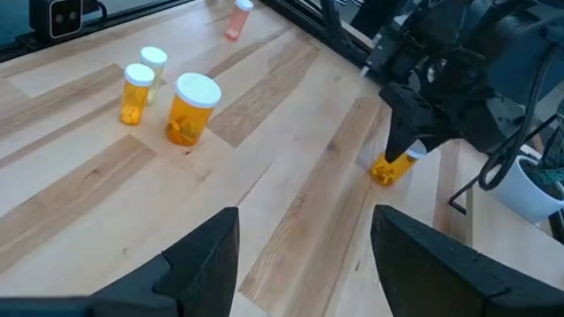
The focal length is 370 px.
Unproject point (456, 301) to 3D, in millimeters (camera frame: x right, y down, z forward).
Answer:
(30, 25, 64)

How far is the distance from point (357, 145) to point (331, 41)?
28.6 centimetres

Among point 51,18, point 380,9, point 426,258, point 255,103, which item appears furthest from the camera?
point 380,9

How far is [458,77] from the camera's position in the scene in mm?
402

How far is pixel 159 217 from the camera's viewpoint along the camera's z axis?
32.6cm

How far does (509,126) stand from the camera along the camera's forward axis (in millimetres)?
385

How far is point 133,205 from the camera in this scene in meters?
0.32

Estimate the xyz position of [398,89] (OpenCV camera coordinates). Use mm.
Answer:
(126, -75, 403)

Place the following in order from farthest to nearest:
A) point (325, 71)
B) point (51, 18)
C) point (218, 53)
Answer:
point (325, 71) > point (218, 53) > point (51, 18)

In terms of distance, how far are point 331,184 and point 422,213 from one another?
0.475ft

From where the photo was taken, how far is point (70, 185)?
1.008 feet

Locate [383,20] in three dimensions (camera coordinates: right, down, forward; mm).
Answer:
(295, -404, 1082)

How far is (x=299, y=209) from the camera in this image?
1.349ft

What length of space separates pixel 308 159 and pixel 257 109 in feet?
0.32

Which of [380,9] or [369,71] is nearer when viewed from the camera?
[369,71]

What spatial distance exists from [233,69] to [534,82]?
1.213 ft

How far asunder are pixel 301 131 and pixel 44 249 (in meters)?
0.34

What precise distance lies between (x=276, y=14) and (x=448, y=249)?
2.429 feet

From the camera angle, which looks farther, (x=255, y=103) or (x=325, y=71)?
(x=325, y=71)

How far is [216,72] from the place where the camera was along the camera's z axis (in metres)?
0.52

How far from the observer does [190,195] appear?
358 millimetres

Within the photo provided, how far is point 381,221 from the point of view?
96 millimetres

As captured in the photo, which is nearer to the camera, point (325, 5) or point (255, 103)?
point (255, 103)
